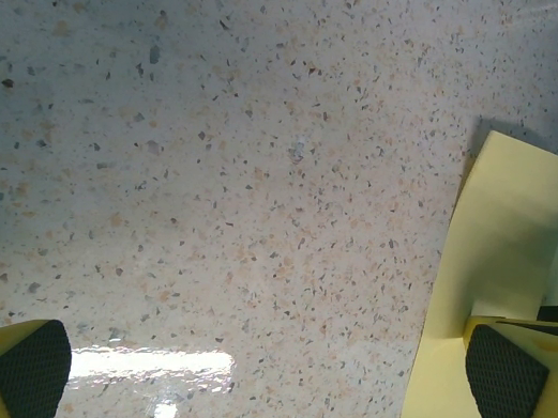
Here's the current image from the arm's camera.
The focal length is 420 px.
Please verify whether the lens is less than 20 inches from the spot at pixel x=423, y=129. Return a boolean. True
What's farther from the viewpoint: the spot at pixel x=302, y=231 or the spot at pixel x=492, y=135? Of the spot at pixel x=302, y=231 and the spot at pixel x=492, y=135, the one farther from the camera is the spot at pixel x=492, y=135.
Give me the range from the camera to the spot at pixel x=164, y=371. In camera coordinates, the spot at pixel x=164, y=371 has a depth of 6 inches.
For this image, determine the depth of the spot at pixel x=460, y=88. From where the picture was taken, the spot at pixel x=460, y=88 is about 8 inches away.
